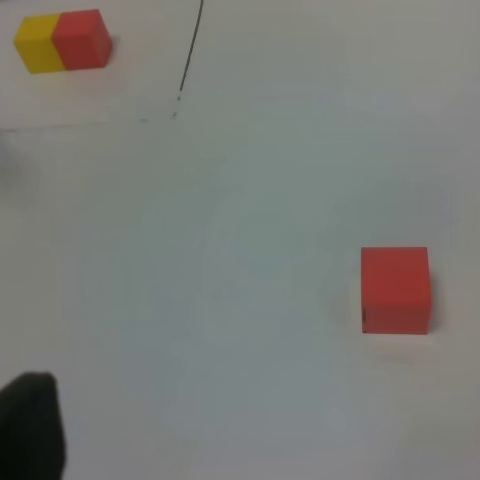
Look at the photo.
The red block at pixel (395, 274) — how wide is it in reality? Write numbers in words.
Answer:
Four centimetres.
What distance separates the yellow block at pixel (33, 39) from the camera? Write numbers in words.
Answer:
Fifty-six centimetres.
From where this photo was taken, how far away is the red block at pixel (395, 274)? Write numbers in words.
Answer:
Thirty-six centimetres.
